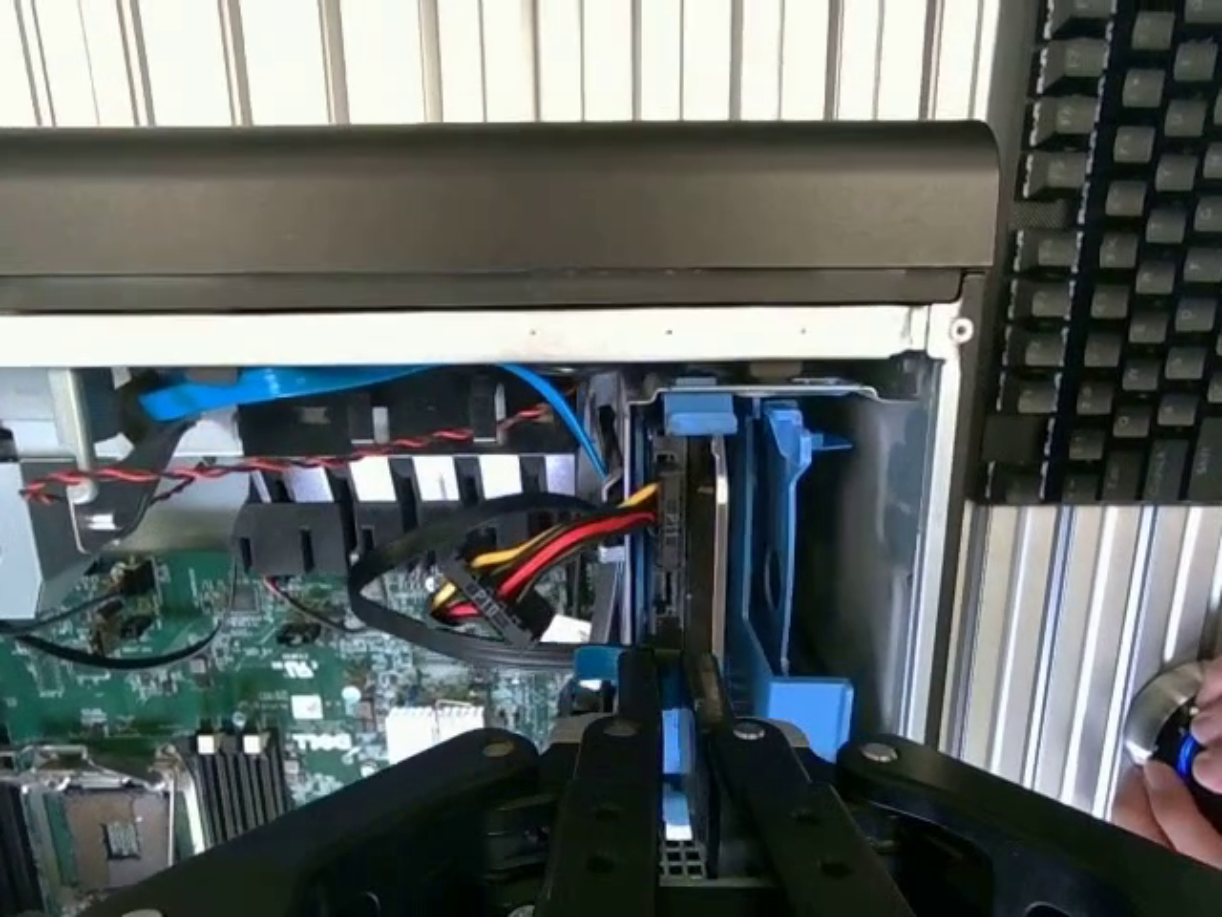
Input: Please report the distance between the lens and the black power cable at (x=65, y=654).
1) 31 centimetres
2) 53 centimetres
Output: 1
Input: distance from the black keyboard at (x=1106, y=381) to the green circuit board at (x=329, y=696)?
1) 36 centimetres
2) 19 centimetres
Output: 1
